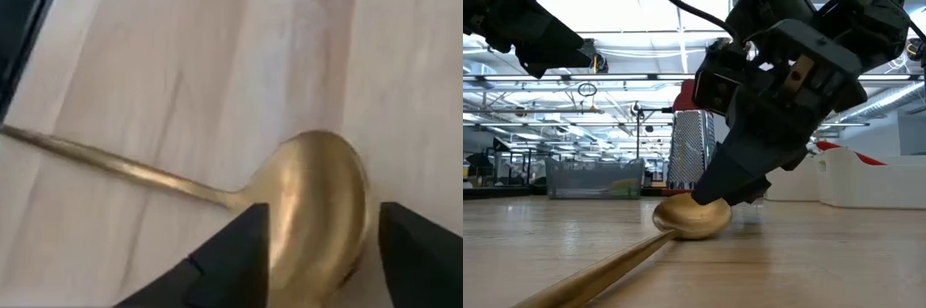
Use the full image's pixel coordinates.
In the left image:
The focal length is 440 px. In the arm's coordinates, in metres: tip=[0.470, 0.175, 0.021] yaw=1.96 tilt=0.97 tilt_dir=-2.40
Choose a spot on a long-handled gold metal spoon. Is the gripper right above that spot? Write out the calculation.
Long-handled gold metal spoon: at (307, 222)
Going straight down, the gripper lands at: (323, 219)
Offset right in the image: about -0.004 m
Offset up in the image: about -0.001 m
Image right, in the arm's axes = (cos(yaw), sin(yaw)) = (cos(1.96), sin(1.96)) = (-0.379, 0.925)
Image up, in the arm's axes = (-sin(yaw), cos(yaw)) = (-0.925, -0.379)
Move = offset right * image right + offset up * image up = -0.004 * (-0.379, 0.925) + (-0.001) * (-0.925, -0.379) = (0.002, -0.003) m
Goal = tip + move = (0.470, 0.175) + (0.002, -0.003) = (0.472, 0.172) m
Length of the move = sqrt(0.002^2 + (-0.003)^2) = 0.004 m
Lined up (within 0.02 m)? 0.004 < 0.02, so yes
